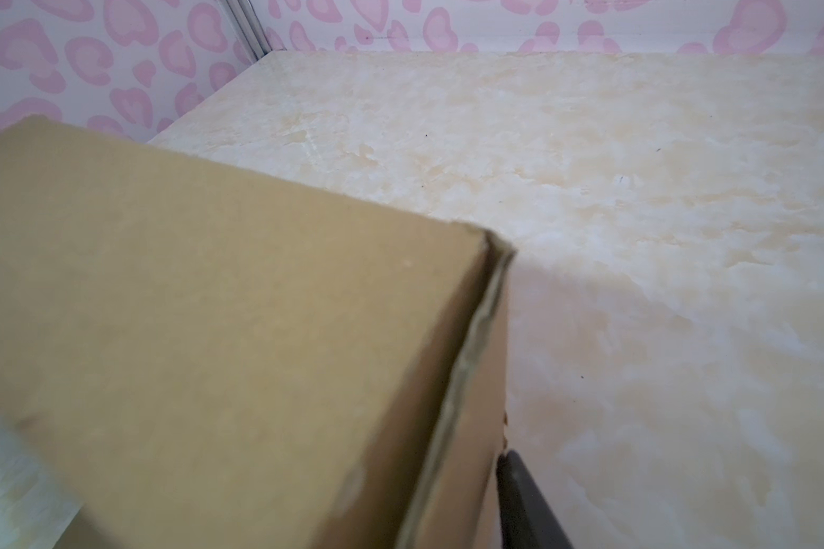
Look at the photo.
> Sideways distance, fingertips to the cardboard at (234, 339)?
Lining my fingers up with the cardboard at (234, 339) takes a sideways move of 3.1 cm left.
